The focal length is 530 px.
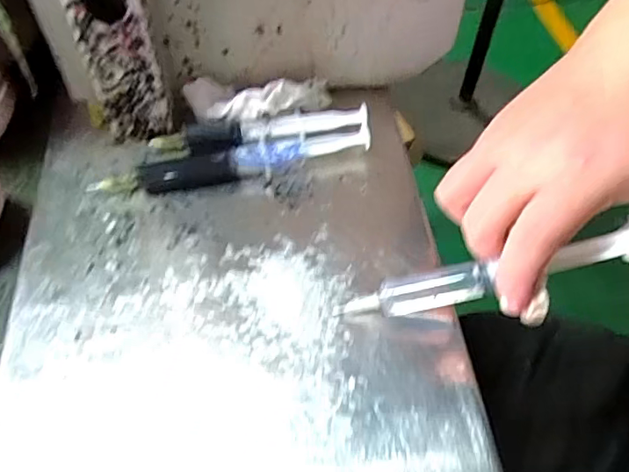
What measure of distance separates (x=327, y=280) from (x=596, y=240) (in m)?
0.14

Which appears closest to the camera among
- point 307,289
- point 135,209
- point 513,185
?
point 513,185

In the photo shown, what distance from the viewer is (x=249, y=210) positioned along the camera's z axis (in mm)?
333

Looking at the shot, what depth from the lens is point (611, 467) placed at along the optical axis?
0.33m

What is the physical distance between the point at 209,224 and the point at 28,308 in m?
0.11

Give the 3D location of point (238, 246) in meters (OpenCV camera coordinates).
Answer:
(-0.044, 0.007, 0.313)

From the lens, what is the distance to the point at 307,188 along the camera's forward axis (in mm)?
342

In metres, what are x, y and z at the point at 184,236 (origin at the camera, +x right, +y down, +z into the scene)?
(-0.076, 0.000, 0.317)

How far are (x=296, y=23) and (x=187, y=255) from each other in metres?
0.17

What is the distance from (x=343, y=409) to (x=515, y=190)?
0.13 meters

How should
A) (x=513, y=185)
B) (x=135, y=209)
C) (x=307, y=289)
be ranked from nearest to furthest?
(x=513, y=185), (x=307, y=289), (x=135, y=209)

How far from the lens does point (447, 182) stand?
277 millimetres

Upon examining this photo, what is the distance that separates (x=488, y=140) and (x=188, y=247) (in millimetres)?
175

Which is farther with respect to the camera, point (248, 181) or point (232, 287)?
point (248, 181)

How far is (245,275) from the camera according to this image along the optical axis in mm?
303

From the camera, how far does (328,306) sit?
0.29 metres

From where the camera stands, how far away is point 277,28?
14.00 inches

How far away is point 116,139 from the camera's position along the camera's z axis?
0.35 m

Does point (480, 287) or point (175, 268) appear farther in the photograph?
point (175, 268)

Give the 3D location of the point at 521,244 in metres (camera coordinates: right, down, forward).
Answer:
(0.090, 0.004, 0.232)

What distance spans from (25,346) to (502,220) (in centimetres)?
25.2

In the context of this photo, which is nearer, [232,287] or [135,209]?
[232,287]

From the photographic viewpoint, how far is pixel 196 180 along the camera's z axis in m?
0.34
